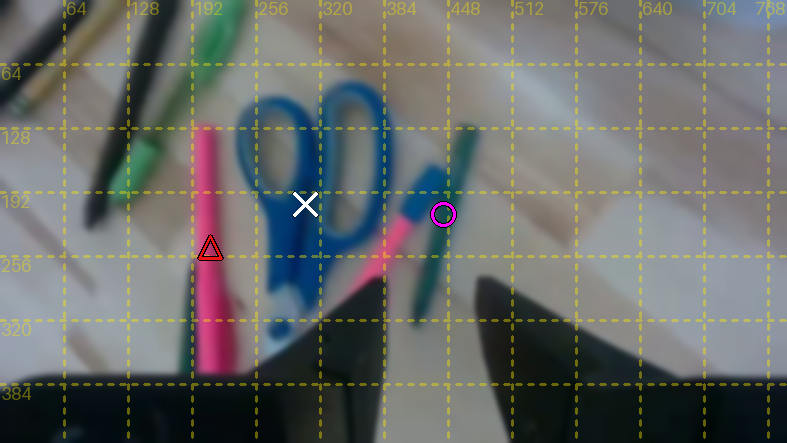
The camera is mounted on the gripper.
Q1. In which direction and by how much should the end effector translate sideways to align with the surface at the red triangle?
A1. 4.0 inches left

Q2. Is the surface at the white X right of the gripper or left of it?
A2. left

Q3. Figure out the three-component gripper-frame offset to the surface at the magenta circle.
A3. 0.4 inches right, 0.0 inches up, 2.4 inches forward

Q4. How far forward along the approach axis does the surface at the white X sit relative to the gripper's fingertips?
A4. approx. 3.1 inches

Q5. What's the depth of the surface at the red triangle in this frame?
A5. approx. 7.8 inches

